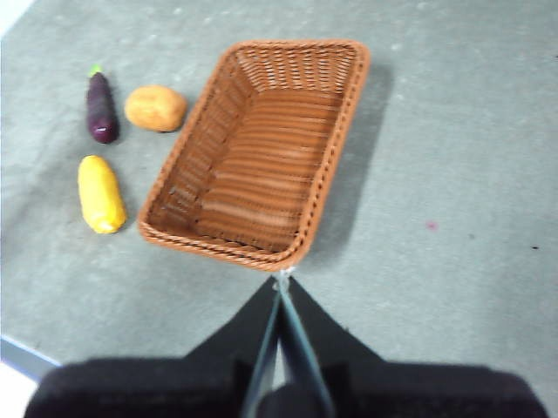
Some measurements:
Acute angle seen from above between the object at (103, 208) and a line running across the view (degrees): 66°
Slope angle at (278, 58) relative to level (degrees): 80°
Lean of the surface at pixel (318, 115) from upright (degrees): 88°
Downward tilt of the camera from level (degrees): 57°
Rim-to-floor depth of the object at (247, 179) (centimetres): 5.8 cm
